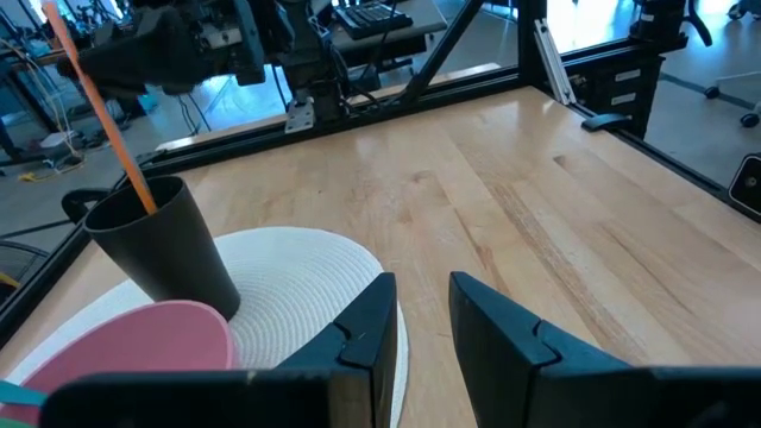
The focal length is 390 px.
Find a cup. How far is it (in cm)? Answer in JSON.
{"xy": [159, 247], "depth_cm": 29.3}
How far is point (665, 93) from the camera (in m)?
2.417
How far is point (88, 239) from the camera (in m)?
0.556
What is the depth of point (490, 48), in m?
3.391
